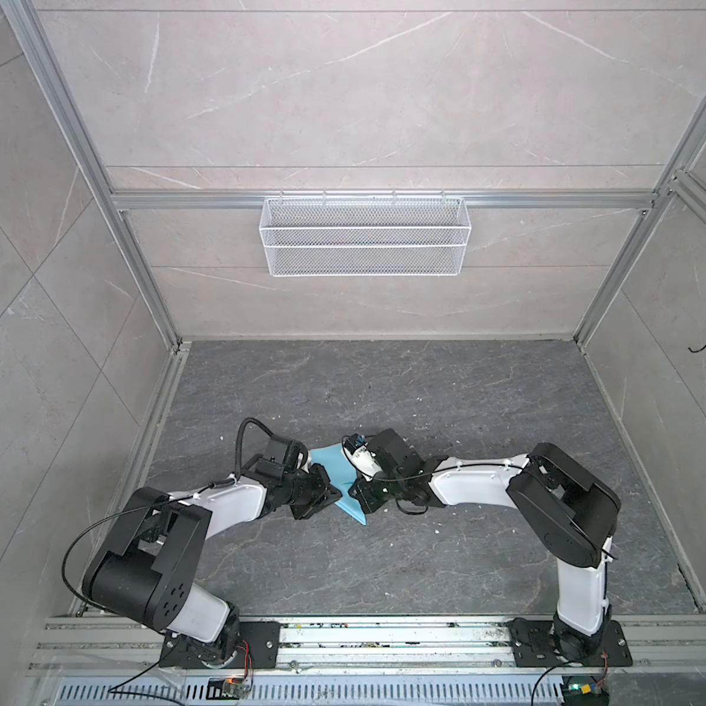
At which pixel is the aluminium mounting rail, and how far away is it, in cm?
(82, 646), 75.9 cm
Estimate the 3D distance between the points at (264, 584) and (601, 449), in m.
0.810
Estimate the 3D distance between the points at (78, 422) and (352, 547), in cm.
60.0
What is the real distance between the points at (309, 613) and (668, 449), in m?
0.844
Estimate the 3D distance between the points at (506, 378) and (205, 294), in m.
0.841
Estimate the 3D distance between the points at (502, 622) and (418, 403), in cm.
50.3
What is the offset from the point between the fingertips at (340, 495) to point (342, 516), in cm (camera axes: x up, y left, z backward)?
-4.4, -0.5, 0.6
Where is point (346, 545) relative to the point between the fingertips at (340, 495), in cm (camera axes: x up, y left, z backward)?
-8.9, -1.5, 4.4
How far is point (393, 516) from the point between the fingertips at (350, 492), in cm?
10.4
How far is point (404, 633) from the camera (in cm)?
76.7
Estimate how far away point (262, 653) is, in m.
0.744
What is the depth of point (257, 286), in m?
1.139
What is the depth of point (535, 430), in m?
1.044
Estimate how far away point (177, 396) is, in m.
1.110
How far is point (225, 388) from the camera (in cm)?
112.6
